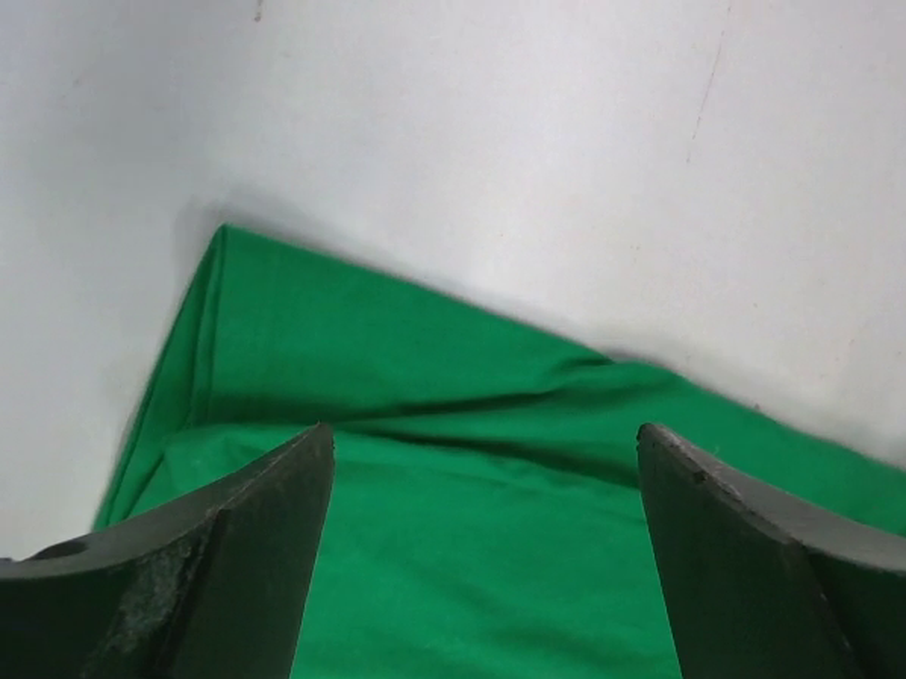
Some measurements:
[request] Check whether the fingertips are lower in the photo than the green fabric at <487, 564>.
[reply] no
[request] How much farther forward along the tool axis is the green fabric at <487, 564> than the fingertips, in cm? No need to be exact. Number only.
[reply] 4
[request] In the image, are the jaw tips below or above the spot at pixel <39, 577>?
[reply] above
